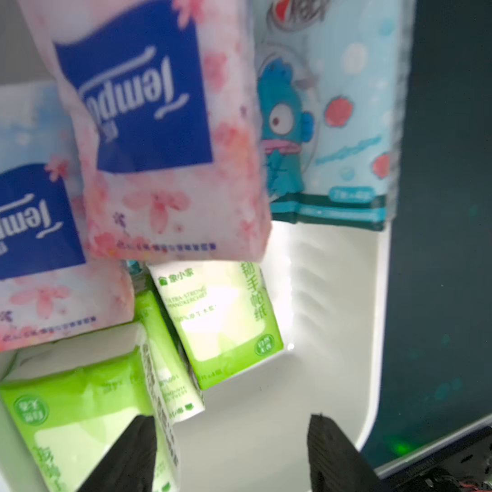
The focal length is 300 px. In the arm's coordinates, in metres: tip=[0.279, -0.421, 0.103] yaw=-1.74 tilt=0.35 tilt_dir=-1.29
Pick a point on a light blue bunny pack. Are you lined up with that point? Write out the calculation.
Light blue bunny pack: pixel (333, 48)
Where the gripper would land: (200, 345)
Error right in the image ≈ 0.031 m
Error up in the image ≈ 0.104 m
Image right, in the arm's axes = (cos(yaw), sin(yaw)) = (cos(-1.74), sin(-1.74)) = (-0.168, -0.986)
Image up, in the arm's axes = (-sin(yaw), cos(yaw)) = (0.986, -0.168)
Move = error right × image right + error up × image up = 0.031 × (-0.168, -0.986) + 0.104 × (0.986, -0.168) = (0.097, -0.048) m
New position = tip + move = (0.279, -0.421) + (0.097, -0.048) = (0.376, -0.469) m
Length of the move = √(0.097² + (-0.048)²) = 0.108 m
Lined up (within 0.02 m)? 0.108 ≥ 0.02, so no
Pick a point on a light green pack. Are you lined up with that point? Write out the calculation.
Light green pack: pixel (215, 295)
Where the gripper would land: (200, 345)
Error right in the image ≈ 0.008 m
Error up in the image ≈ 0.023 m
Image right, in the arm's axes = (cos(yaw), sin(yaw)) = (cos(-1.74), sin(-1.74)) = (-0.168, -0.986)
Image up, in the arm's axes = (-sin(yaw), cos(yaw)) = (0.986, -0.168)
Move = error right × image right + error up × image up = 0.008 × (-0.168, -0.986) + 0.023 × (0.986, -0.168) = (0.021, -0.012) m
New position = tip + move = (0.279, -0.421) + (0.021, -0.012) = (0.300, -0.433) m
Length of the move = √(0.021² + (-0.012)²) = 0.024 m
Lined up (within 0.02 m)? 0.024 ≥ 0.02, so no
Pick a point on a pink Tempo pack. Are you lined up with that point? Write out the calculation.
Pink Tempo pack: pixel (152, 69)
Where the gripper would land: (200, 345)
Error right in the image ≈ -0.017 m
Error up in the image ≈ 0.093 m
Image right, in the arm's axes = (cos(yaw), sin(yaw)) = (cos(-1.74), sin(-1.74)) = (-0.168, -0.986)
Image up, in the arm's axes = (-sin(yaw), cos(yaw)) = (0.986, -0.168)
Move = error right × image right + error up × image up = -0.017 × (-0.168, -0.986) + 0.093 × (0.986, -0.168) = (0.095, 0.001) m
New position = tip + move = (0.279, -0.421) + (0.095, 0.001) = (0.374, -0.420) m
Length of the move = √(0.095² + 0.001²) = 0.095 m
Lined up (within 0.02 m)? 0.095 ≥ 0.02, so no
